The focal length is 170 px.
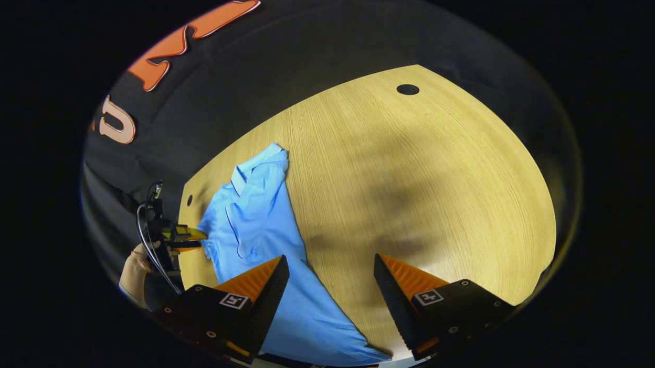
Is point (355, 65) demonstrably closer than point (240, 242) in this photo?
No

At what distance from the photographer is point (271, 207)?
0.30 metres

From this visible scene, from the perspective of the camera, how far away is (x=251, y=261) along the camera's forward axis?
10.52 inches

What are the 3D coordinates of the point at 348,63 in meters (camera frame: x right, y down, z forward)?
(0.055, -0.350, 0.322)

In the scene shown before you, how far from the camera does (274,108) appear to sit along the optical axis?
43.4 cm

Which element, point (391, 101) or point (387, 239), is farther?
point (391, 101)

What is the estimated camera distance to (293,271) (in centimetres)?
22.5

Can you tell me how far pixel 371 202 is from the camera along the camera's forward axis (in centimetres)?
23.4

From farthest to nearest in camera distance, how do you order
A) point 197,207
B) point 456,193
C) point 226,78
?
point 197,207, point 226,78, point 456,193

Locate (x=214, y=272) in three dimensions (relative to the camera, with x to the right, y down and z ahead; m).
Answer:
(-0.297, 0.263, 0.309)

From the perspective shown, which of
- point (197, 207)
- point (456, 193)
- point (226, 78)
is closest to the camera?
point (456, 193)

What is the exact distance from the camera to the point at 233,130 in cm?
45.6

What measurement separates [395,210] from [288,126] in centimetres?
34.7

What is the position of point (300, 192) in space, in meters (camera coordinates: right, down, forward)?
(-0.048, 0.017, 0.296)

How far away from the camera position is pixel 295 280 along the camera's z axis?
217mm

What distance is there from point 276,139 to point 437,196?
38.0 centimetres

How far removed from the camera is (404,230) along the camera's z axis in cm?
19.6

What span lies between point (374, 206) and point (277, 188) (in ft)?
0.59

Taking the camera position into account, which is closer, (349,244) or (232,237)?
(349,244)

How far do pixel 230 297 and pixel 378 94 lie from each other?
446mm

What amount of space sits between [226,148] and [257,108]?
227 millimetres

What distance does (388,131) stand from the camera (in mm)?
275

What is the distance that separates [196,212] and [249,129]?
1.262ft
